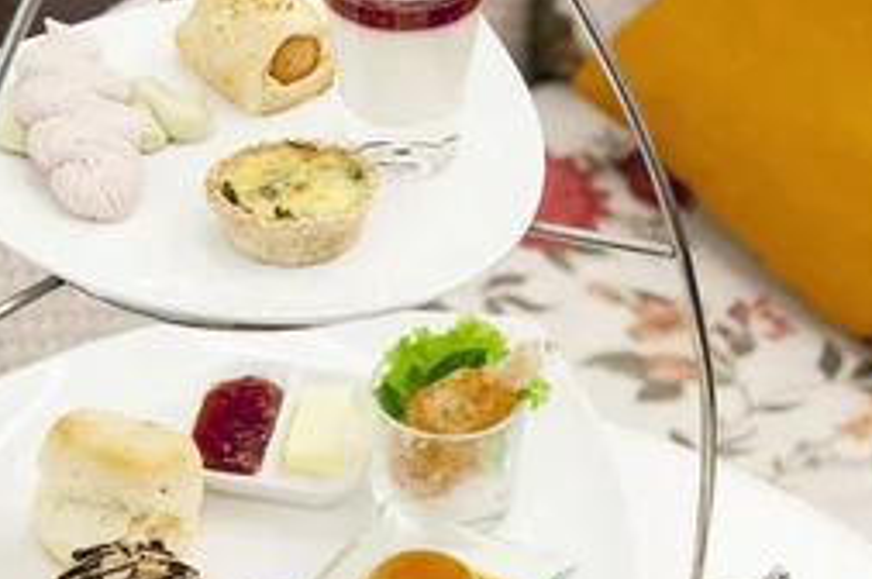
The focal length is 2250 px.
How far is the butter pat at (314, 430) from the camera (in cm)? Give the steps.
Edge pixels: (318, 382), (318, 479)
True span ≈ 5.8 cm
Apparent span = 479 − 382 = 97 px
Distance = focal length × true span / apparent span = 2250 × 5.8 / 97 = 134.5 cm
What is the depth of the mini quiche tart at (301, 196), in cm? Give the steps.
Edge pixels: (205, 190), (376, 190)
True span ≈ 7.7 cm
Apparent span = 376 − 205 = 171 px
Distance = focal length × true span / apparent span = 2250 × 7.7 / 171 = 101.3 cm
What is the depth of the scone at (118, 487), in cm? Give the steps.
Edge pixels: (35, 488), (203, 487)
True span ≈ 9.3 cm
Apparent span = √((203 − 35)² + (488 − 487)²) = 168 px
Distance = focal length × true span / apparent span = 2250 × 9.3 / 168 = 124.6 cm
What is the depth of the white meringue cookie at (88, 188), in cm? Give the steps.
Edge pixels: (45, 182), (144, 182)
True span ≈ 4.5 cm
Apparent span = 144 − 45 = 99 px
Distance = focal length × true span / apparent span = 2250 × 4.5 / 99 = 102.3 cm
